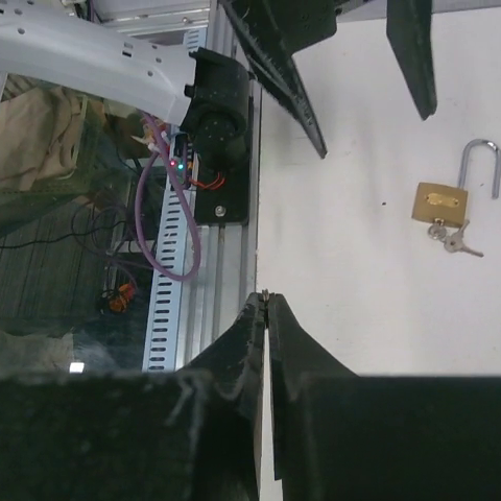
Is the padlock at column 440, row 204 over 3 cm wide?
yes
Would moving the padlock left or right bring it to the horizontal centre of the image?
left
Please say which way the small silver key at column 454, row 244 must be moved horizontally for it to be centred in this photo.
left
